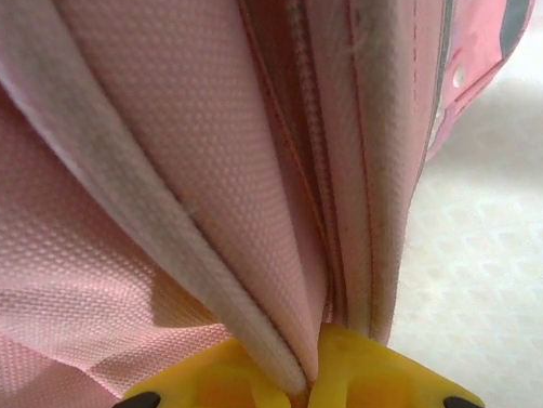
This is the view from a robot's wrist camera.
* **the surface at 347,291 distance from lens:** 7.8 centimetres
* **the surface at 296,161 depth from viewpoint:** 6.8 centimetres
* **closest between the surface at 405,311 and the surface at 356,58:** the surface at 356,58
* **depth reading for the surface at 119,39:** 4.3 centimetres
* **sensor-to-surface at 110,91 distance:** 4.3 centimetres
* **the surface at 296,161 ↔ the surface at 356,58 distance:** 1.9 centimetres
